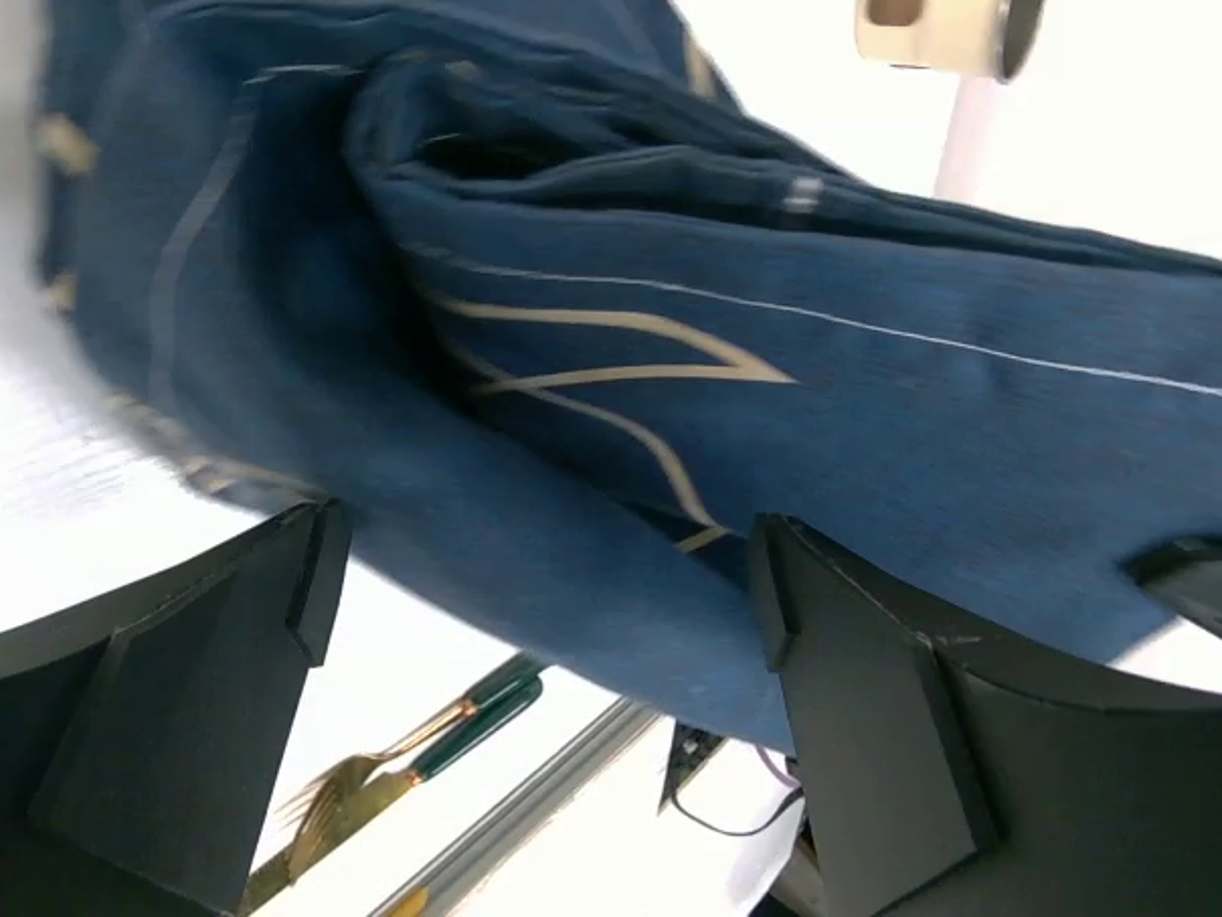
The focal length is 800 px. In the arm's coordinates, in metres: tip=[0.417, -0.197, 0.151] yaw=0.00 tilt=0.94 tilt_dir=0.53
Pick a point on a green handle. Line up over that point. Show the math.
Green handle: pixel (500, 713)
Where the gripper would land: (527, 520)
Error right in the image ~ 0.110 m (measured parallel to the ground, though from here the point appears left of the landing spot)
Error up in the image ~ -0.223 m
Image right, in the arm's axes = (cos(yaw), sin(yaw)) = (cos(0.00), sin(0.00)) = (1.000, 0.000)
Image up, in the arm's axes = (-sin(yaw), cos(yaw)) = (0.000, 1.000)
Move = error right * image right + error up * image up = 0.110 * (1.000, 0.000) + (-0.223) * (0.000, 1.000) = (0.110, -0.223) m
New position = tip + move = (0.417, -0.197) + (0.110, -0.223) = (0.527, -0.420) m
Distance to move = sqrt(0.110**2 + (-0.223)**2) = 0.249 m
Lined up already (within 0.02 m)? 0.249 >= 0.02, so no
